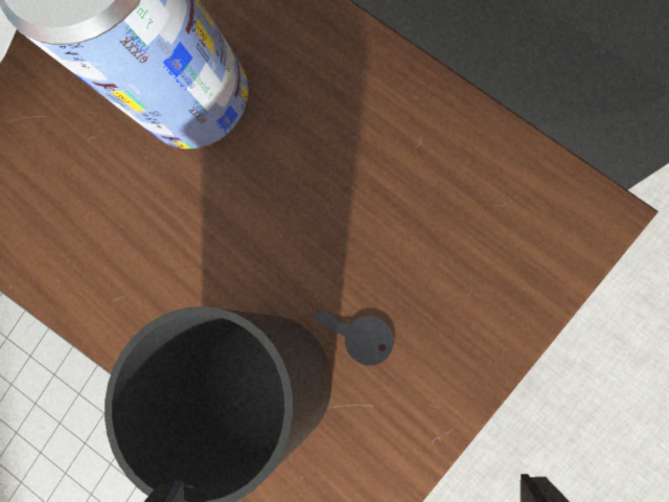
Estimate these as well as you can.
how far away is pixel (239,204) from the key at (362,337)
About 10.3 cm
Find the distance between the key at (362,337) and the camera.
About 27.6 cm
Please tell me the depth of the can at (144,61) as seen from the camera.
About 21.7 cm
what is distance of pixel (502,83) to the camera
About 46.7 cm
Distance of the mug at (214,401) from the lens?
About 28.1 cm
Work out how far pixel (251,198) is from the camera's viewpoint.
About 30.0 cm
